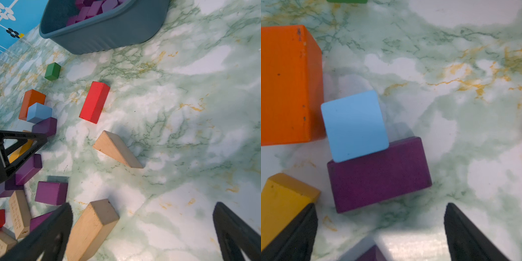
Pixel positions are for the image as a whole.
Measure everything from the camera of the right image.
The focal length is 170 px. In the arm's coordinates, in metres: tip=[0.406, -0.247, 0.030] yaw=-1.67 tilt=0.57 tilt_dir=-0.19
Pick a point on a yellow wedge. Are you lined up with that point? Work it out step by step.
Yellow wedge: at (275, 210)
Going straight down, the gripper lands at: (377, 207)
Gap right in the picture ≈ -0.060 m
Gap up in the picture ≈ 0.000 m
Picture right, in the arm's axes = (cos(yaw), sin(yaw)) = (cos(-1.67), sin(-1.67)) = (-0.099, -0.995)
Picture up, in the arm's axes = (-sin(yaw), cos(yaw)) = (0.995, -0.099)
Move = gap right × picture right + gap up × picture up = -0.060 × (-0.099, -0.995) + 0.000 × (0.995, -0.099) = (0.006, 0.060) m
New position = tip + move = (0.406, -0.247) + (0.006, 0.060) = (0.412, -0.187) m
Length of the move = √(0.006² + 0.060²) = 0.060 m
Lined up (within 0.02 m)? 0.060 ≥ 0.02, so no
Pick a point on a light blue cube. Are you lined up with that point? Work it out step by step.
Light blue cube: at (354, 126)
Going straight down, the gripper lands at: (377, 207)
Gap right in the picture ≈ -0.014 m
Gap up in the picture ≈ 0.046 m
Picture right, in the arm's axes = (cos(yaw), sin(yaw)) = (cos(-1.67), sin(-1.67)) = (-0.099, -0.995)
Picture up, in the arm's axes = (-sin(yaw), cos(yaw)) = (0.995, -0.099)
Move = gap right × picture right + gap up × picture up = -0.014 × (-0.099, -0.995) + 0.046 × (0.995, -0.099) = (0.047, 0.009) m
New position = tip + move = (0.406, -0.247) + (0.047, 0.009) = (0.453, -0.238) m
Length of the move = √(0.047² + 0.009²) = 0.048 m
Lined up (within 0.02 m)? 0.048 ≥ 0.02, so no
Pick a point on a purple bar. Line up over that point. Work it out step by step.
Purple bar: at (378, 175)
Going straight down, the gripper lands at: (377, 207)
Gap right in the picture ≈ 0.000 m
Gap up in the picture ≈ 0.018 m
Picture right, in the arm's axes = (cos(yaw), sin(yaw)) = (cos(-1.67), sin(-1.67)) = (-0.099, -0.995)
Picture up, in the arm's axes = (-sin(yaw), cos(yaw)) = (0.995, -0.099)
Move = gap right × picture right + gap up × picture up = 0.000 × (-0.099, -0.995) + 0.018 × (0.995, -0.099) = (0.018, -0.002) m
New position = tip + move = (0.406, -0.247) + (0.018, -0.002) = (0.424, -0.249) m
Length of the move = √(0.018² + (-0.002)²) = 0.018 m
Lined up before the move (within 0.02 m)? 0.018 < 0.02, so yes
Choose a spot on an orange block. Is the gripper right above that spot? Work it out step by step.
Orange block: at (285, 85)
Going straight down, the gripper lands at: (377, 207)
Gap right in the picture ≈ -0.050 m
Gap up in the picture ≈ 0.065 m
Picture right, in the arm's axes = (cos(yaw), sin(yaw)) = (cos(-1.67), sin(-1.67)) = (-0.099, -0.995)
Picture up, in the arm's axes = (-sin(yaw), cos(yaw)) = (0.995, -0.099)
Move = gap right × picture right + gap up × picture up = -0.050 × (-0.099, -0.995) + 0.065 × (0.995, -0.099) = (0.070, 0.043) m
New position = tip + move = (0.406, -0.247) + (0.070, 0.043) = (0.476, -0.204) m
Length of the move = √(0.070² + 0.043²) = 0.082 m
Lined up (within 0.02 m)? 0.082 ≥ 0.02, so no
